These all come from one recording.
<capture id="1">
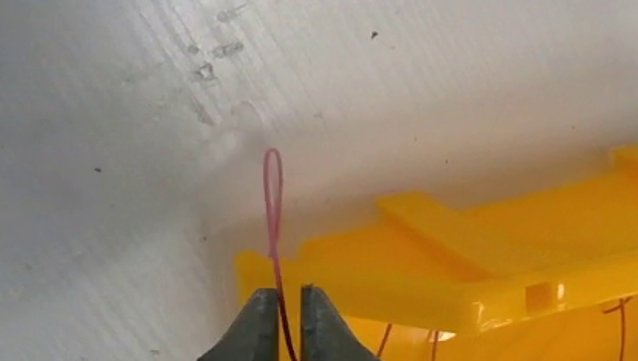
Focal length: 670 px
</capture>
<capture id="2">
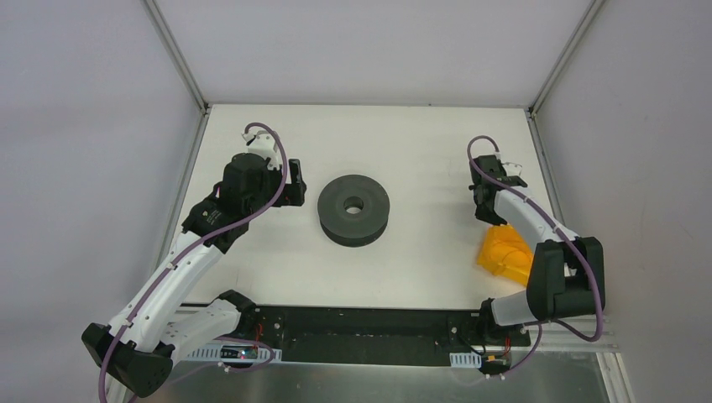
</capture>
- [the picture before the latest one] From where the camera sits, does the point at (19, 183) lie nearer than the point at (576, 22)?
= yes
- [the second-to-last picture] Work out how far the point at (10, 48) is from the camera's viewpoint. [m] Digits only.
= 0.18
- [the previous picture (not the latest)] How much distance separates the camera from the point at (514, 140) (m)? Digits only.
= 0.24
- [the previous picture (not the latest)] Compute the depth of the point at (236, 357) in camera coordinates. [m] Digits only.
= 0.10
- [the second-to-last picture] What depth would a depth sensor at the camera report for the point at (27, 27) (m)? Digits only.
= 0.18
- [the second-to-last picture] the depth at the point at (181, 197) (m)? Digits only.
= 0.20
